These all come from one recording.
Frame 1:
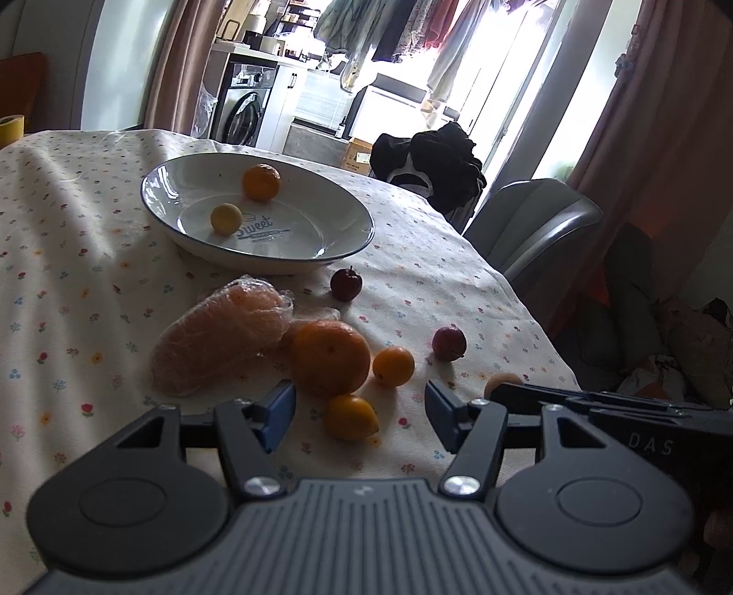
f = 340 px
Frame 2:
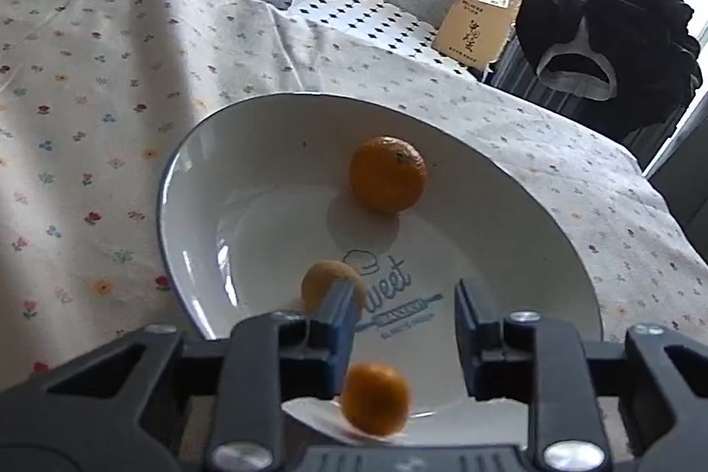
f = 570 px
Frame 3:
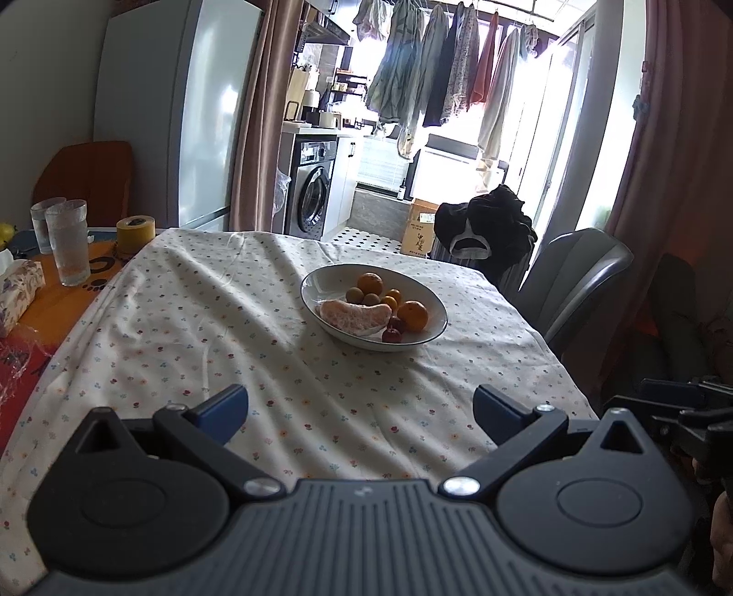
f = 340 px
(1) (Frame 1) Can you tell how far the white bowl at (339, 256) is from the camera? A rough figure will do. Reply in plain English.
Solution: From the lens, the white bowl at (339, 256) is about 23 centimeters away.
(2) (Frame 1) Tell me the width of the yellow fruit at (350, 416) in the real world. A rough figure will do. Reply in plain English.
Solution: The yellow fruit at (350, 416) is roughly 3 centimeters across.
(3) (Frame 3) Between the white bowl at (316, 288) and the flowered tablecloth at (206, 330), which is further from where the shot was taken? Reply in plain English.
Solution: Between the flowered tablecloth at (206, 330) and the white bowl at (316, 288), the one lying at greater depth is the white bowl.
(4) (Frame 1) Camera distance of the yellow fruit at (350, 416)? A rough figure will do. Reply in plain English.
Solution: Seen from the camera, the yellow fruit at (350, 416) lies at a depth of 16 centimeters.
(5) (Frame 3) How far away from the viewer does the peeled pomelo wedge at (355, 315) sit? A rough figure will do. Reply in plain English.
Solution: The camera is separated from the peeled pomelo wedge at (355, 315) by 43 centimeters.
